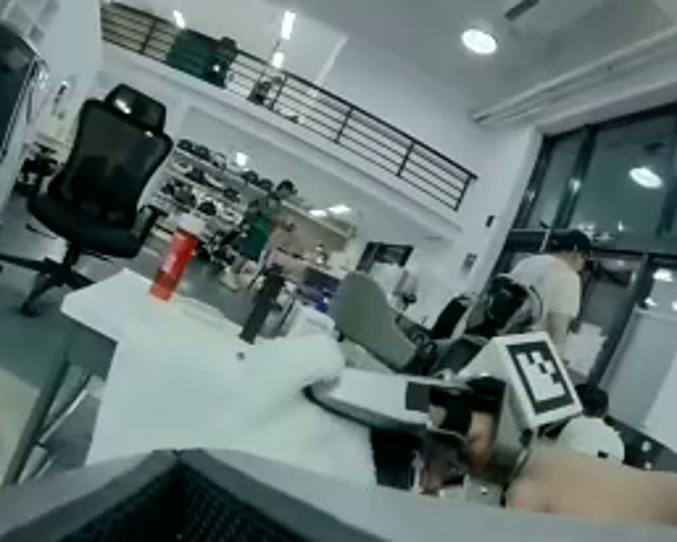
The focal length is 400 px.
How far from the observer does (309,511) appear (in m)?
0.074

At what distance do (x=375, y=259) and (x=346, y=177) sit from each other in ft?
4.776

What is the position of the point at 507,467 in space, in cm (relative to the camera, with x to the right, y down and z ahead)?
(11.3, 12.1, 25.4)

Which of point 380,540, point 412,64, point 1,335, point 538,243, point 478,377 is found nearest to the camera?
point 380,540

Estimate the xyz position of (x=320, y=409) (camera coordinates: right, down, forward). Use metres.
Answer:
(-0.009, 0.089, 0.260)

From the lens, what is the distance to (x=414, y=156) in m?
7.131

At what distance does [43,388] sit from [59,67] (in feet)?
13.582

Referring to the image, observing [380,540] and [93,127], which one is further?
[93,127]

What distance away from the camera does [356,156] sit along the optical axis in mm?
6732

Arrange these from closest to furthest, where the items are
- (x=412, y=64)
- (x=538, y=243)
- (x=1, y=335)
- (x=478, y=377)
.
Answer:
(x=478, y=377), (x=1, y=335), (x=538, y=243), (x=412, y=64)

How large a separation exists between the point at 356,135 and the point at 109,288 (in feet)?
21.808

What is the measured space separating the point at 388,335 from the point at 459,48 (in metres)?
6.444

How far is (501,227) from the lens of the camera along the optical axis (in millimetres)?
6614

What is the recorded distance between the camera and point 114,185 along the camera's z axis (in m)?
1.756

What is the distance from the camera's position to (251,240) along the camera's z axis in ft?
18.240

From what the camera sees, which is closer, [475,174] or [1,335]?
[1,335]

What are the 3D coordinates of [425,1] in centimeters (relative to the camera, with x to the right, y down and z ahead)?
(165.9, -416.1, 594.3)

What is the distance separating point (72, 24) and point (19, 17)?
116.7cm

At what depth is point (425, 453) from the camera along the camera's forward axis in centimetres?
27.5

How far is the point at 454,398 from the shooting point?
0.273 metres

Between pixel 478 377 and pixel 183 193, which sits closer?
pixel 478 377

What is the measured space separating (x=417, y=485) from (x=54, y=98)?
15.604ft

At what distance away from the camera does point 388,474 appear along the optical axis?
272 mm
